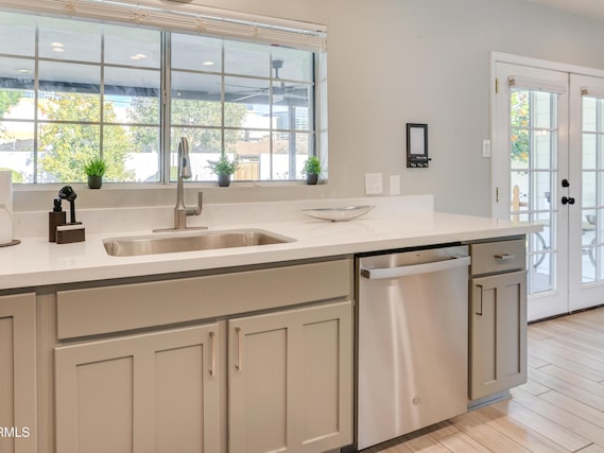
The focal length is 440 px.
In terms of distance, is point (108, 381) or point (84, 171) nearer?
point (108, 381)

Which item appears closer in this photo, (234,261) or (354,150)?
(234,261)

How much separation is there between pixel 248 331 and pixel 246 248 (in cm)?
28

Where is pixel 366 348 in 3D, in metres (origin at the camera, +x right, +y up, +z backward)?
(0.25, -0.47, -1.71)

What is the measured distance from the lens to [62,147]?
1.98 metres

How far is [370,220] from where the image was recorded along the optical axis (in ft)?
7.95

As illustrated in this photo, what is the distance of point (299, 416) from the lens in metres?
1.58

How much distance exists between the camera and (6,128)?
74.0 inches

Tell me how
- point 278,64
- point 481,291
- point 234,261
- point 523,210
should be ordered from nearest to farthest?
point 234,261 < point 481,291 < point 278,64 < point 523,210

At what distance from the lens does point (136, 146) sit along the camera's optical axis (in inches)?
83.9

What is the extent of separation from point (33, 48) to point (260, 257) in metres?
1.44

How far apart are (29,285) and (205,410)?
0.65m

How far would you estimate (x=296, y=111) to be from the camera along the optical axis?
253 cm

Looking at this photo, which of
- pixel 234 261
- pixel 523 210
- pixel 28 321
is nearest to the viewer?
pixel 28 321

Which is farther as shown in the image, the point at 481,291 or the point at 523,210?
the point at 523,210

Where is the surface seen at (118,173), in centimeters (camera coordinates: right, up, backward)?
(-88, 25, -210)

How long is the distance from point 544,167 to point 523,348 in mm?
1811

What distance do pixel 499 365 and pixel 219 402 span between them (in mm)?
1350

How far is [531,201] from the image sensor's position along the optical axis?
3.35 m

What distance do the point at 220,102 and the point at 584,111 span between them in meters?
3.02

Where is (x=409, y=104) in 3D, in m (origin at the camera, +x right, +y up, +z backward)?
(0.65, 0.75, -2.72)

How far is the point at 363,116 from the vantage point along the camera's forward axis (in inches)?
101

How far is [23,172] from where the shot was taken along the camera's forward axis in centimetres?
191
